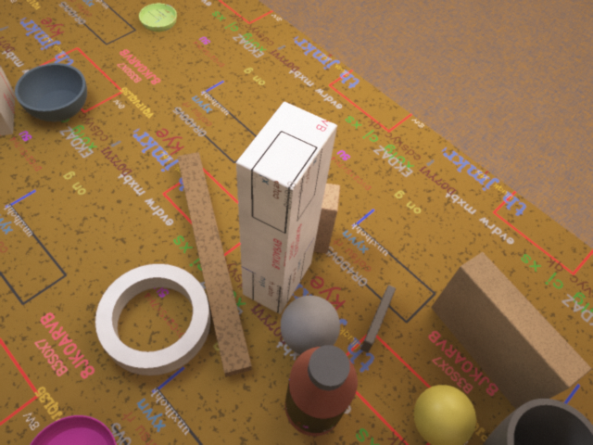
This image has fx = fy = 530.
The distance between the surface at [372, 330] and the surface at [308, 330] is 0.071 meters.
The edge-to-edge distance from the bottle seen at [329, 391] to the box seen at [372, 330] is 0.045 meters.
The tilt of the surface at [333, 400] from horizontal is 61°.
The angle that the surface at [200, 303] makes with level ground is 0°.
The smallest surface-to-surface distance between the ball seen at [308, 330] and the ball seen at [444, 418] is 0.089 meters.
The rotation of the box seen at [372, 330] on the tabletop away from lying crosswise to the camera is 64°.
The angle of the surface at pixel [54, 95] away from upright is 89°.
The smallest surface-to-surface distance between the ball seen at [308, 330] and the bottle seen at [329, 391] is 0.012 meters.
